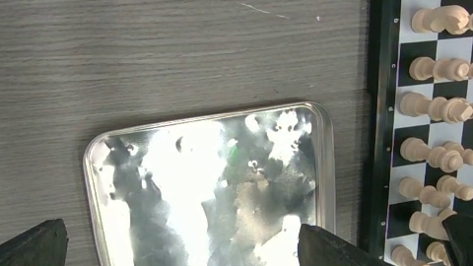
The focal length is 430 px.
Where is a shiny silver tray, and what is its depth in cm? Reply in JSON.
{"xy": [109, 237], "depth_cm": 31.6}
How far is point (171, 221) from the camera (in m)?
0.324
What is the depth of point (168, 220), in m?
0.323
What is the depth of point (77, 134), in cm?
29.3
